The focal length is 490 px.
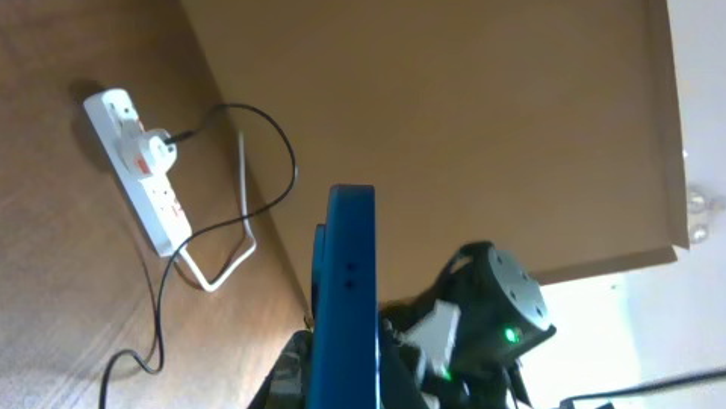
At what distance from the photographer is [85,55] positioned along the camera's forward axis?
1.813 ft

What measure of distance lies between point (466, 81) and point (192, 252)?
53.8 cm

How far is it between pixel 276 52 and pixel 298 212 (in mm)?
323

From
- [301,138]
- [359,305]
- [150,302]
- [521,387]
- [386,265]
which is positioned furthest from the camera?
[386,265]

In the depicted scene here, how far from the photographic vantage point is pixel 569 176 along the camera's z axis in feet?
3.010

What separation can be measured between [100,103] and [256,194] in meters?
0.458

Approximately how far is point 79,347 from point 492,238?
75.4 cm

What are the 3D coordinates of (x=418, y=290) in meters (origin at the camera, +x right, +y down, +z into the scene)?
(0.117, 0.181, 1.057)

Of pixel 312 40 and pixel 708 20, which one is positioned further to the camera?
pixel 708 20

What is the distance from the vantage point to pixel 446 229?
99.1 cm

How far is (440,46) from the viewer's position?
2.765 ft

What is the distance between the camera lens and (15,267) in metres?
0.396

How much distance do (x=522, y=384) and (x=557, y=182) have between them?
63.3 centimetres

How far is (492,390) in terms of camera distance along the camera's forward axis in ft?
1.071

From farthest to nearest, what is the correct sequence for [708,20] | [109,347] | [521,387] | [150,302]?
[708,20] → [150,302] → [109,347] → [521,387]

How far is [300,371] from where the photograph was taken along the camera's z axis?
77mm

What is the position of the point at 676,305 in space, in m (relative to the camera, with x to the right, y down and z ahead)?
(1.688, 0.540, 2.682)

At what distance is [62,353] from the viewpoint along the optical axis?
42.0 cm

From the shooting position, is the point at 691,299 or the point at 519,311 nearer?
the point at 519,311

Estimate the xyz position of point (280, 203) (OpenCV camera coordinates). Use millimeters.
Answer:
(-170, -2, 1008)

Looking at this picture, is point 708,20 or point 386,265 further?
point 708,20

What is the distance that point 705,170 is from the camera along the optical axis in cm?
234.0

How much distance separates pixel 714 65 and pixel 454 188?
188.3cm
